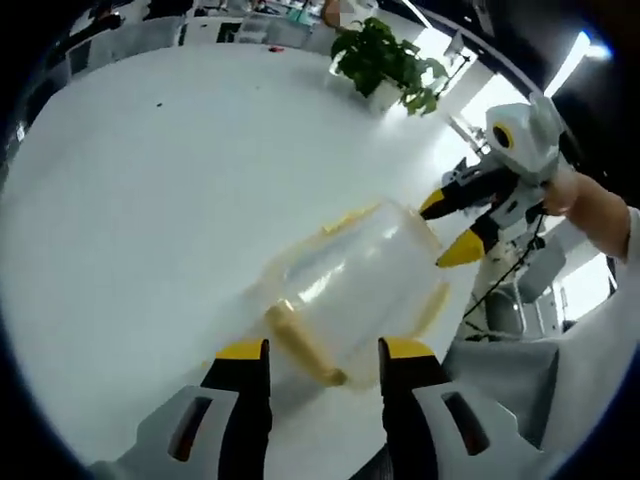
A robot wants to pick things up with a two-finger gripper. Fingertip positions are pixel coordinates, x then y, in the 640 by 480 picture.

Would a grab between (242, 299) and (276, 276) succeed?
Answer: No

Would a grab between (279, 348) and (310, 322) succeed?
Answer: Yes

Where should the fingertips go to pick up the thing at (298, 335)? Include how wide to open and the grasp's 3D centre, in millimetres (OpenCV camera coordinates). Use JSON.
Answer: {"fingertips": [[293, 376], [310, 318]], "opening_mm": 54, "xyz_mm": [-19, 90, 162]}

